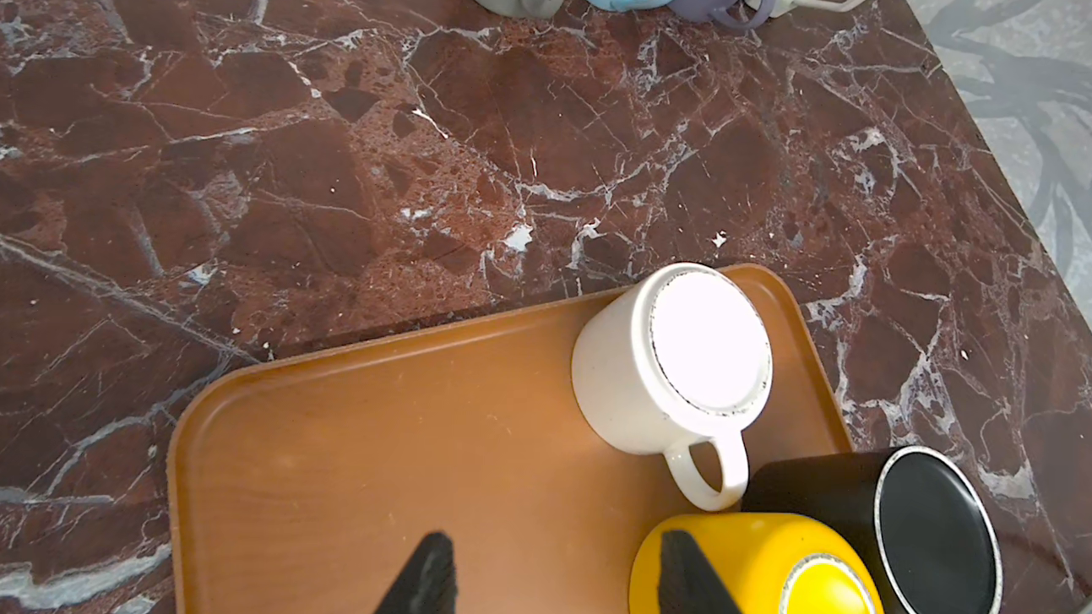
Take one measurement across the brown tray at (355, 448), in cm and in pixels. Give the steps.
True size ≈ 23.9 cm
Opposite edges: (174, 550), (663, 518)
Apparent size = sqrt((663 - 174)^2 + (550 - 518)^2) = 490 px
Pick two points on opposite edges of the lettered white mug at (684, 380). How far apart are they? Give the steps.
True size ≈ 10.1 cm
Opposite edges: (633, 453), (745, 295)
Apparent size = sqrt((745 - 633)^2 + (453 - 295)^2) = 194 px
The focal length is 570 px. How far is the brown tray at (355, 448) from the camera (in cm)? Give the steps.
Distance = focal length * true size / apparent size = 570 * 23.9 / 490 = 27.8 cm
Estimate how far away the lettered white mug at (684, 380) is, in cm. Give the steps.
Distance = focal length * true size / apparent size = 570 * 10.1 / 194 = 29.7 cm
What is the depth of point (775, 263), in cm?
43.6
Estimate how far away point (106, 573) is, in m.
0.234
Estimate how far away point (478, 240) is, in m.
0.352
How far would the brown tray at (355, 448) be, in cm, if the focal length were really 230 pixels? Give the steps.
Distance = focal length * true size / apparent size = 230 * 23.9 / 490 = 11.2 cm
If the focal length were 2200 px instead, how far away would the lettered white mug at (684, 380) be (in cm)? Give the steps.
Distance = focal length * true size / apparent size = 2200 * 10.1 / 194 = 114.5 cm
